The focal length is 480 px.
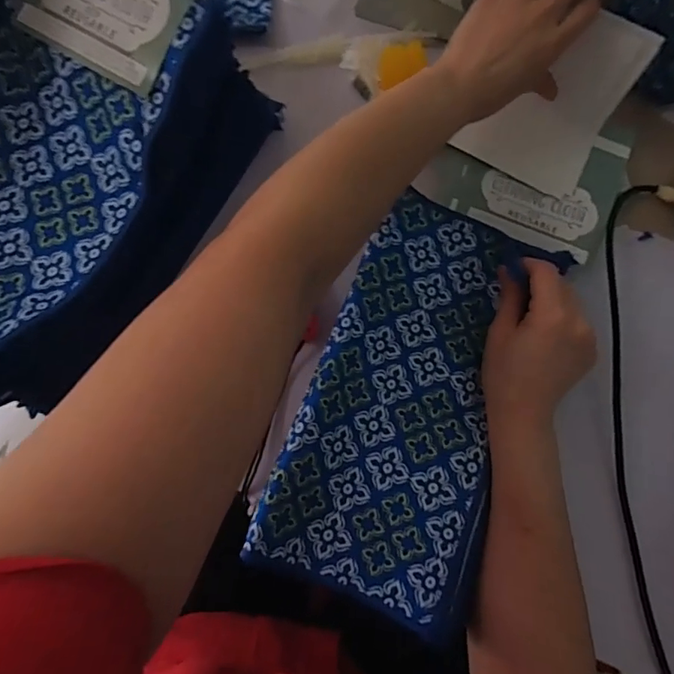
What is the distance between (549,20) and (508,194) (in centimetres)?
12.6

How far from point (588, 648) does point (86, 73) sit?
1.643 feet

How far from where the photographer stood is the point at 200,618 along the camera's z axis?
0.437 m

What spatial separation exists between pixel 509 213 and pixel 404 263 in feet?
0.377

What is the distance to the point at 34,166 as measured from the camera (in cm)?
33.8

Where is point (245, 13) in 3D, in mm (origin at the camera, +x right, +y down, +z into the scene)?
(-90, -321, 475)

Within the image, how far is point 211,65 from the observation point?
32.6cm

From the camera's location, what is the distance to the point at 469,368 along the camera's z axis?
0.367m

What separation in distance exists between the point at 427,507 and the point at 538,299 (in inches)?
6.50

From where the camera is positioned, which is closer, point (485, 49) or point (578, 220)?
point (485, 49)

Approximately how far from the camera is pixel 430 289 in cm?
37.9

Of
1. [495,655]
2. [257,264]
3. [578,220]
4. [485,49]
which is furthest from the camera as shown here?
[578,220]

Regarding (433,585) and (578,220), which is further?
(578,220)

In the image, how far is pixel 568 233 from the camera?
40.9 cm

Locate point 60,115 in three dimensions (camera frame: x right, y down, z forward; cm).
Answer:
(-19.3, -15.4, 33.4)

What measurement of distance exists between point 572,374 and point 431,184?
196 millimetres

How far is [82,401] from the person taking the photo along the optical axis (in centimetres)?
17.0

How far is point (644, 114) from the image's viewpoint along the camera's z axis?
45.1 centimetres

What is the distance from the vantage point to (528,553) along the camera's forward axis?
0.309 meters

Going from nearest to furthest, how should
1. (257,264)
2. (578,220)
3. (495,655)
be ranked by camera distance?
(257,264) → (495,655) → (578,220)

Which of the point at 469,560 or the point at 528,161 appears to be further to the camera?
the point at 528,161

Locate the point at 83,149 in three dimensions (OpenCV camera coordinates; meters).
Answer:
(-0.177, -0.131, 0.335)

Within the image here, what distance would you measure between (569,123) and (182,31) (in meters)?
0.324
